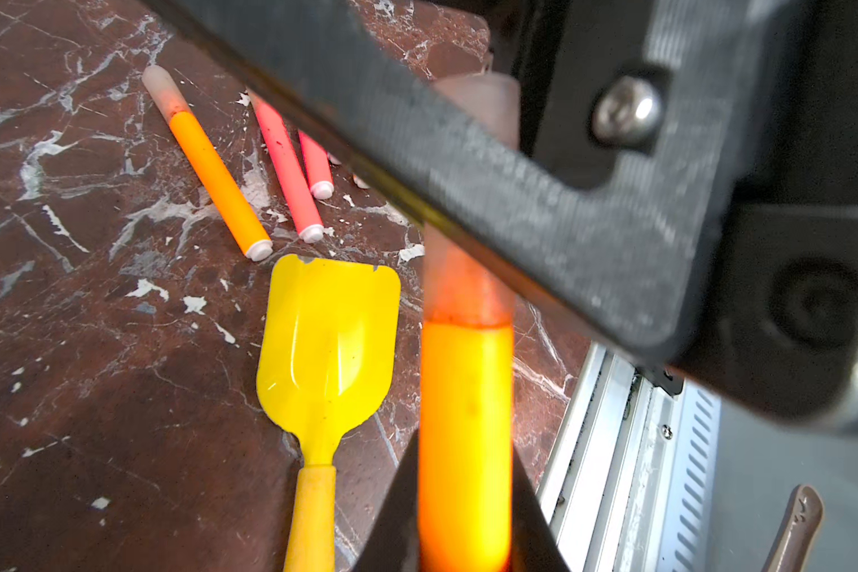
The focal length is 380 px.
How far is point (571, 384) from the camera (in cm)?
28.4
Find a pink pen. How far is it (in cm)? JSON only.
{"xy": [278, 142], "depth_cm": 25.3}
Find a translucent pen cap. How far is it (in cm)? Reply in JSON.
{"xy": [158, 81], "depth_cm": 23.6}
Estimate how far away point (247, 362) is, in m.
0.203
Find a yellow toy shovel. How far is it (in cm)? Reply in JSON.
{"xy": [331, 316], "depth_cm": 22.0}
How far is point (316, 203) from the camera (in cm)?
26.2
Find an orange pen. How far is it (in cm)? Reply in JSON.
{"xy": [241, 219], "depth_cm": 22.2}
